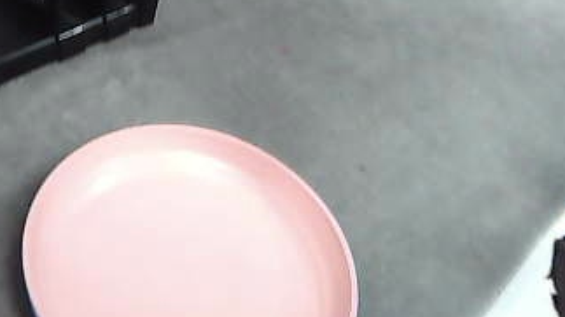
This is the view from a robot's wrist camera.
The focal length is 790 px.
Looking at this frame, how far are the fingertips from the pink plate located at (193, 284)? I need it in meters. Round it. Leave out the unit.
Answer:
0.38
